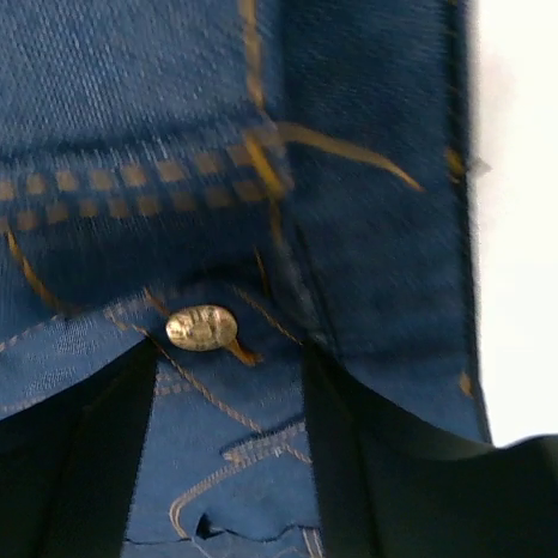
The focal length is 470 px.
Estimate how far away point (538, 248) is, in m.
0.115
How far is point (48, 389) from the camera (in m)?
0.146
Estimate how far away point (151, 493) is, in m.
0.201
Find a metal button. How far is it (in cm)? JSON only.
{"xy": [201, 328], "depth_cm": 12.9}
